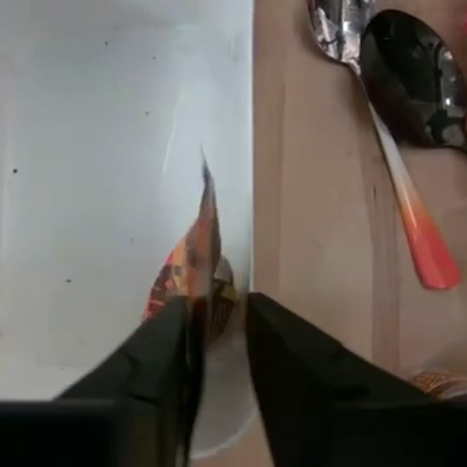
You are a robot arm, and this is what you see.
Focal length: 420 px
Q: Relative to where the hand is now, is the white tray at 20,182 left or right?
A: Left
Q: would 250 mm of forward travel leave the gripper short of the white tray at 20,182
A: No
